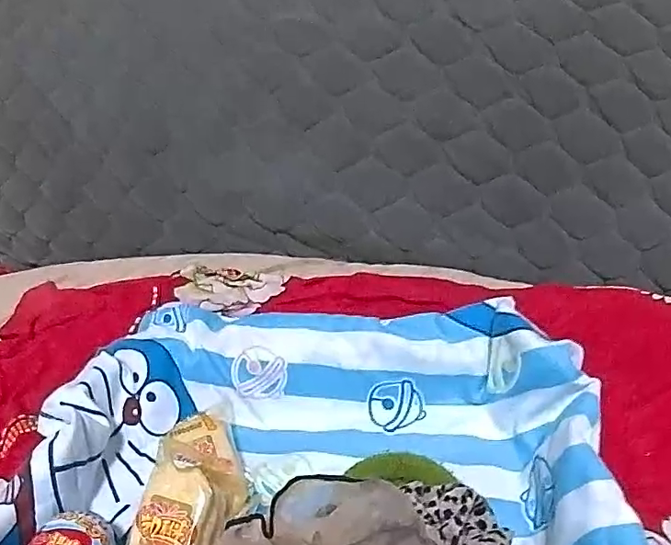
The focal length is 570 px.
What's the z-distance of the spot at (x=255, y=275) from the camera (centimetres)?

About 50.7 cm.

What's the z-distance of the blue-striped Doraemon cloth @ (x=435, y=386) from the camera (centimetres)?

About 33.1 cm.

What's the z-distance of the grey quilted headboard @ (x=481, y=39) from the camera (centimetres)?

About 48.8 cm.

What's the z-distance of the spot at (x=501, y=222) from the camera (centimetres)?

About 53.5 cm.

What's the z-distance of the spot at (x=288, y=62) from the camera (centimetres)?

About 53.5 cm.

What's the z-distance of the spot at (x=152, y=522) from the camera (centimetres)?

About 23.7 cm.

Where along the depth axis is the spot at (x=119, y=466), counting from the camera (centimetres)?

It's about 31.9 cm away.

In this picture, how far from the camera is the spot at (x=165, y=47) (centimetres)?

Approximately 55.0 cm.

